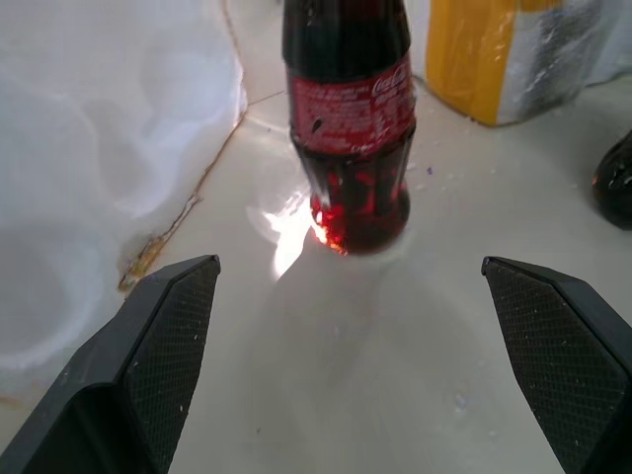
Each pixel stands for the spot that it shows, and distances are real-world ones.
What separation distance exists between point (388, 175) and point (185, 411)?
0.13 metres

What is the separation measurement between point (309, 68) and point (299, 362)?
0.13 m

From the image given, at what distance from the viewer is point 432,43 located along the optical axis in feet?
0.84

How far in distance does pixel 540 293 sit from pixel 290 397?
0.433ft

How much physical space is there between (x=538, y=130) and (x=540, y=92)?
0.087 feet

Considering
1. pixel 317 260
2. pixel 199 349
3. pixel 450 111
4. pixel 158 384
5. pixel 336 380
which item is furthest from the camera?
pixel 450 111

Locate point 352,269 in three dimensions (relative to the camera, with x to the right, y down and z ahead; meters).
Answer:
(0.020, 0.017, 0.217)

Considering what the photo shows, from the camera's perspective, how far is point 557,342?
0.236ft

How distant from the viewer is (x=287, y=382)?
7.22 inches

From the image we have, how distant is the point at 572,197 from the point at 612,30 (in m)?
0.10

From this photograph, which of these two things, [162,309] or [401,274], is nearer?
[162,309]

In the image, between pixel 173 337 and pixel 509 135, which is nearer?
pixel 173 337

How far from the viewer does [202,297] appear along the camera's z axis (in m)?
0.09

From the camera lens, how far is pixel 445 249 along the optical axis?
0.703 feet

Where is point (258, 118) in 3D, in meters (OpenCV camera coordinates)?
(-0.046, -0.096, 0.312)

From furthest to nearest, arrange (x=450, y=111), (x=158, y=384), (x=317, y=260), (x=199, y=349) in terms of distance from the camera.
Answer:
(x=450, y=111), (x=317, y=260), (x=199, y=349), (x=158, y=384)

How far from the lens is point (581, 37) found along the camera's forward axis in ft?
0.71

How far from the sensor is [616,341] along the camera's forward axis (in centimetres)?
6.1

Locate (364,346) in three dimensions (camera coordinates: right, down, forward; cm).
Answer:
(2.4, 5.3, 18.9)

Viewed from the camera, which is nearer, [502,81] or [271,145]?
[502,81]

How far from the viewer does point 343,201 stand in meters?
0.19

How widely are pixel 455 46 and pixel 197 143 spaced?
18.0 centimetres

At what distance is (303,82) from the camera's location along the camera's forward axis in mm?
145
